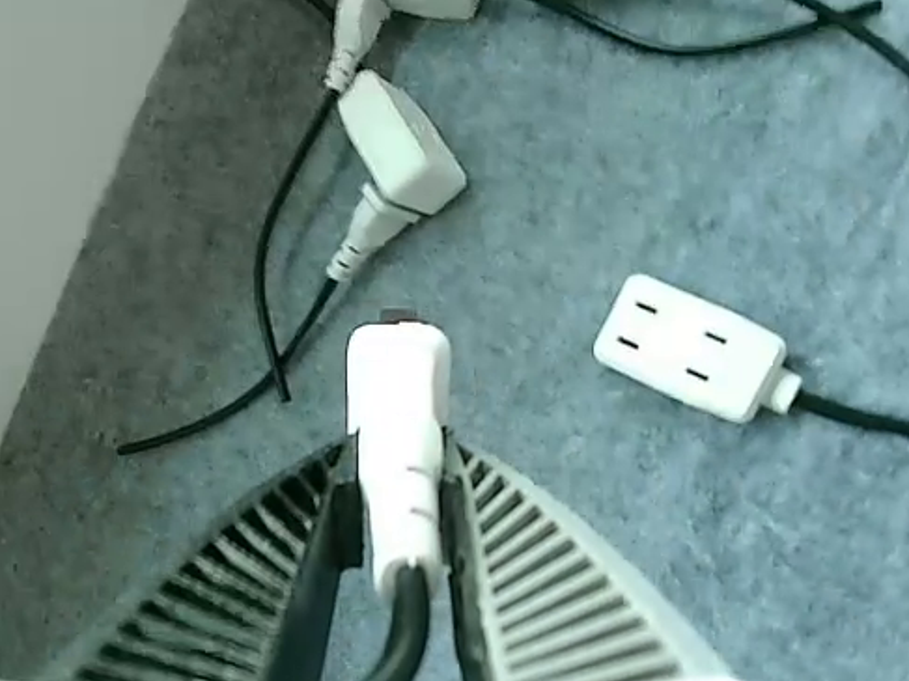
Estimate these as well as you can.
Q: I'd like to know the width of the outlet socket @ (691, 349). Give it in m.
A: 0.030 m.
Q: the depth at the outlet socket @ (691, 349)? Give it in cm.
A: 24.5 cm.
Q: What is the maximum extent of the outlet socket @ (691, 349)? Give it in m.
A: 0.057 m.
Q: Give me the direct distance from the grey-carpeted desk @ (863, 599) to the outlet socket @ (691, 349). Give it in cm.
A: 8.4 cm.
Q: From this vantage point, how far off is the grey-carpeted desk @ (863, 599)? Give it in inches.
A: 9.3 in.
